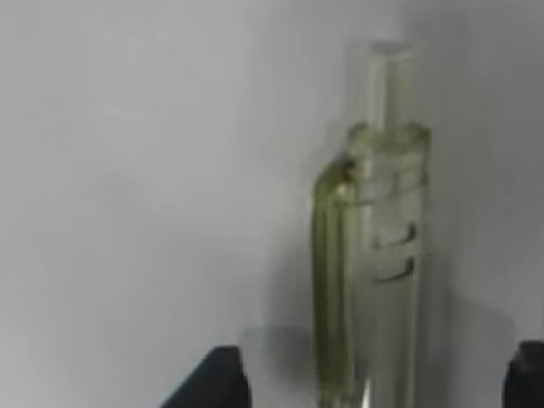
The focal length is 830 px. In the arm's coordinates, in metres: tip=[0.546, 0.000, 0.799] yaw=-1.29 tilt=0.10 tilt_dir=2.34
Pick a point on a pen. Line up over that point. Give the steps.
Pen: pixel (378, 379)
Spot straight below the gripper: (372, 369)
Offset right in the picture ≈ 0.002 m
Offset up in the picture ≈ 0.003 m
Picture right, in the arm's axes = (cos(yaw), sin(yaw)) = (cos(-1.29), sin(-1.29)) = (0.277, -0.961)
Picture up, in the arm's axes = (-sin(yaw), cos(yaw)) = (0.961, 0.277)
Move = offset right · picture right + offset up · picture up = 0.002 · (0.277, -0.961) + 0.003 · (0.961, 0.277) = (0.003, -0.001) m
New position = tip + move = (0.546, 0.000) + (0.003, -0.001) = (0.549, -0.001) m
Length of the move = √(0.003² + (-0.001)²) = 0.003 m
Lined up before the move (within 0.02 m)? 0.003 < 0.02, so yes
